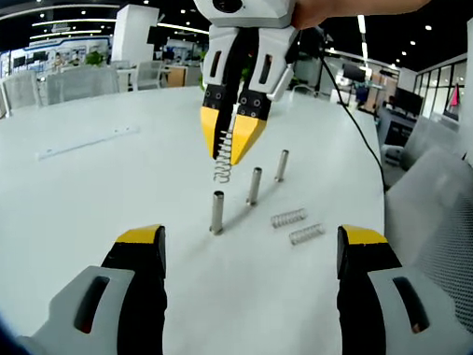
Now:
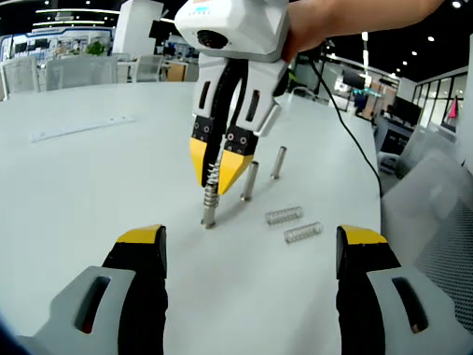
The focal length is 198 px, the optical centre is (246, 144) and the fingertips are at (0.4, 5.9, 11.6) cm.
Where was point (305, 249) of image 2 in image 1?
[309, 250]
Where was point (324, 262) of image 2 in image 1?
[326, 262]
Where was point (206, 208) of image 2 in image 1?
[213, 216]
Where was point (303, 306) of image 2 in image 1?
[307, 306]
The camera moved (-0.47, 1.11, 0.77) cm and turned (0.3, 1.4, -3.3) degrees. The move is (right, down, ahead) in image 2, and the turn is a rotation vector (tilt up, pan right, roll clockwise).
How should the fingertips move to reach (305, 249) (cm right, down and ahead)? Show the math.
Match in image 1: (309, 250)
Lens distortion: too large to triangulate
Depth by eye: about 20.1 cm
Right of the camera: about 6.8 cm
Down from the camera: about 12.3 cm
Offset = (right, down, depth) - fingertips = (6.8, 12.3, 20.1) - (0.4, 5.9, 11.6) = (6.4, 6.4, 8.5) cm
If I closed now, would that point be between the fingertips? no
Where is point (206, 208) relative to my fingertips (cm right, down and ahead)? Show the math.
Match in image 1: (213, 216)
Lens distortion: small
Without the rotation = (213, 216) rotated by (-0.3, -1.4, 3.3) degrees = (204, 215)
Disparity in y = 215 - 208 = 7 px, too small to triangulate
Depth by eye: about 19.3 cm
Right of the camera: about -4.1 cm
Down from the camera: about 6.6 cm
Offset = (right, down, depth) - fingertips = (-4.1, 6.6, 19.3) - (0.4, 5.9, 11.6) = (-4.5, 0.7, 7.7) cm
If I closed now, would that point be between the fingertips? no
